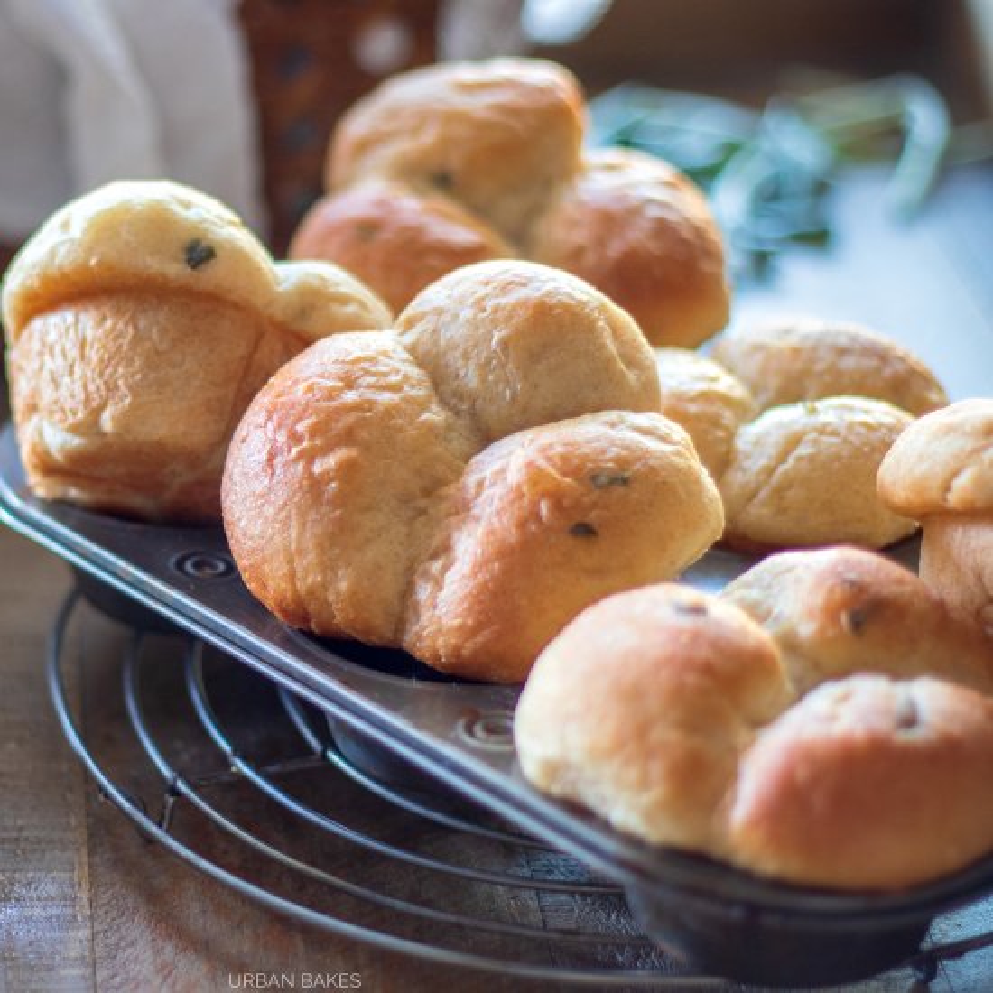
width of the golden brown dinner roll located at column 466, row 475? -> About 0.078 m.
